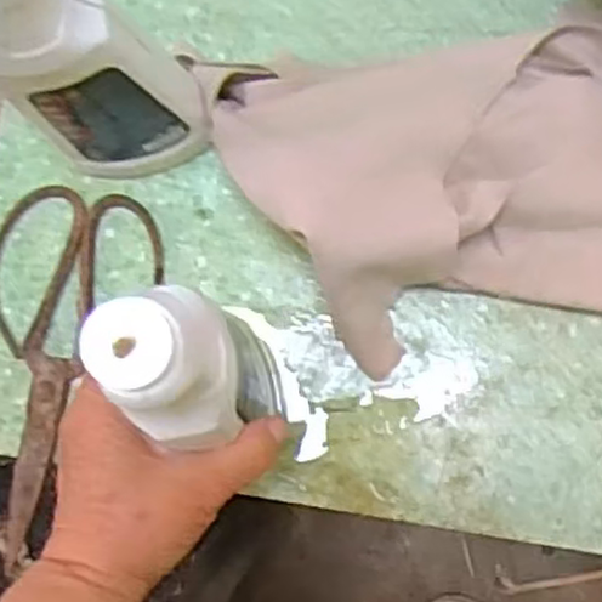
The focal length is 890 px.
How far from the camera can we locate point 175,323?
279 mm

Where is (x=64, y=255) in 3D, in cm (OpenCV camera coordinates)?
(-13.1, -2.5, 50.0)

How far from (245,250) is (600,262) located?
190 millimetres

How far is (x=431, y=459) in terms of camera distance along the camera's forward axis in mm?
478

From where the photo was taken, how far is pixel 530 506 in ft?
1.540

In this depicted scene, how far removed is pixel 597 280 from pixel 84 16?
28.3 centimetres

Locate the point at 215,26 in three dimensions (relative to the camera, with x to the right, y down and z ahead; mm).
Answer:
(-49, -156, 520)

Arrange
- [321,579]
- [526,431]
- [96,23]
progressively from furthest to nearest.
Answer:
[321,579]
[526,431]
[96,23]

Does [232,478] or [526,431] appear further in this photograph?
[526,431]

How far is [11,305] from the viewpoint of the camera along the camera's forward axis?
19.74 inches

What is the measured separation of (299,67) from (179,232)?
0.111 meters

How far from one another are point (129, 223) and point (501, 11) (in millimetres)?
240

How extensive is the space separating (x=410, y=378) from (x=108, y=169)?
0.657ft

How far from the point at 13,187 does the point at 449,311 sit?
0.255 m

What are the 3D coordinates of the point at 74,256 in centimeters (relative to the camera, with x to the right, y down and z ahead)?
(-12.6, -2.4, 50.1)

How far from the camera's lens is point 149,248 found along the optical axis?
50.4 centimetres

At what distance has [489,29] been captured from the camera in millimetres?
509

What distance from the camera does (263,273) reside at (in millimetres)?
496

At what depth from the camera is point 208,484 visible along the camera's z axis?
36.4cm

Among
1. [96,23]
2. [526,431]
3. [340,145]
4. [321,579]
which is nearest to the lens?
[96,23]

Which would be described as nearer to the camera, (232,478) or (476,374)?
(232,478)

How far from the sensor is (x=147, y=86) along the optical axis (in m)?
0.415

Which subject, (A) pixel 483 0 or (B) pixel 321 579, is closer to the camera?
(A) pixel 483 0
